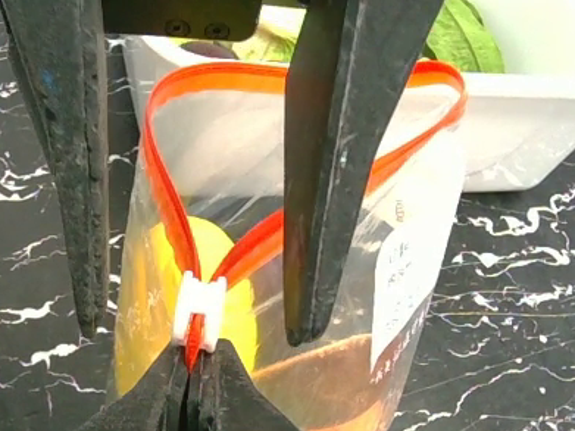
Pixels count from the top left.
How far does the camera sit from the spot at (x=296, y=219) (cm)? Number only.
=> 13.7
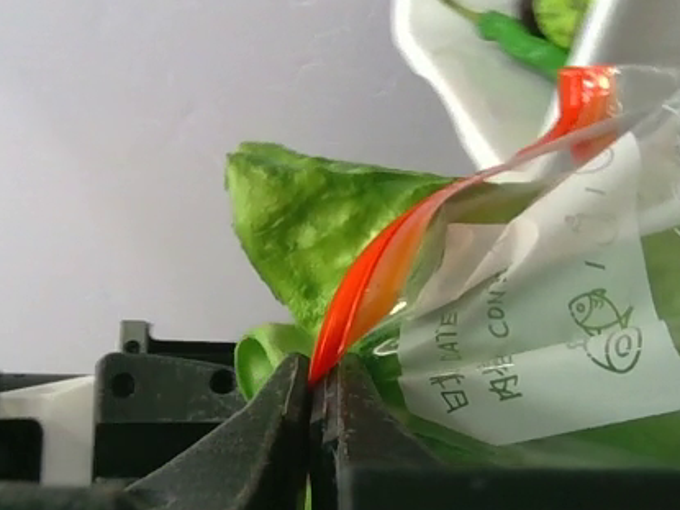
How far does the camera sit from the spot at (x=282, y=466) (cm)? Number only.
=> 9.5
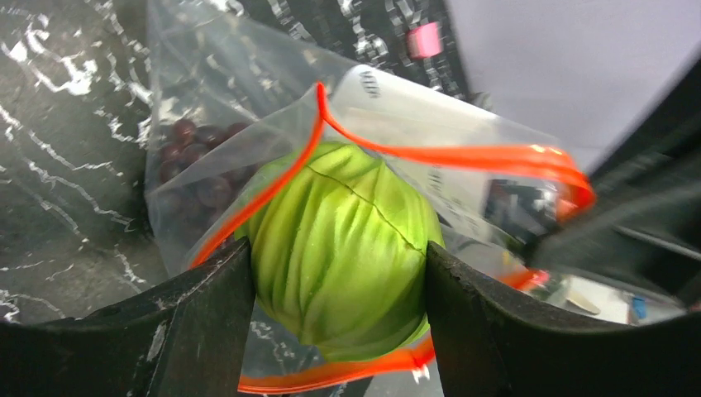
How far does the camera sit from the round green cabbage near (x=339, y=240) (cm)? Number only.
=> 11.7
